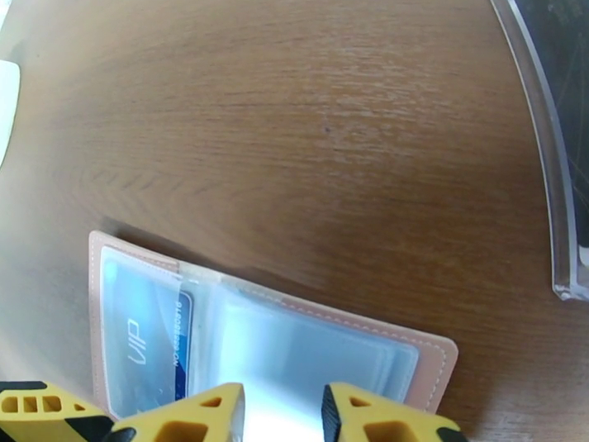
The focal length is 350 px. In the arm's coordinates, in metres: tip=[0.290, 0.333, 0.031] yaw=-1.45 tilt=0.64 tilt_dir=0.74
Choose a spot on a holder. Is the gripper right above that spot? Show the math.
Holder: pixel (320, 344)
Where the gripper would land: (325, 365)
Error right in the picture: about -0.002 m
Error up in the picture: about 0.007 m
Picture right, in the arm's axes = (cos(yaw), sin(yaw)) = (cos(-1.45), sin(-1.45)) = (0.121, -0.993)
Picture up, in the arm's axes = (-sin(yaw), cos(yaw)) = (0.993, 0.121)
Move = error right * picture right + error up * picture up = -0.002 * (0.121, -0.993) + 0.007 * (0.993, 0.121) = (0.007, 0.003) m
Target = tip + move = (0.290, 0.333) + (0.007, 0.003) = (0.297, 0.336) m
Distance to move = sqrt(0.007^2 + 0.003^2) = 0.008 m
Lined up (within 0.02 m)? 0.008 < 0.02, so yes
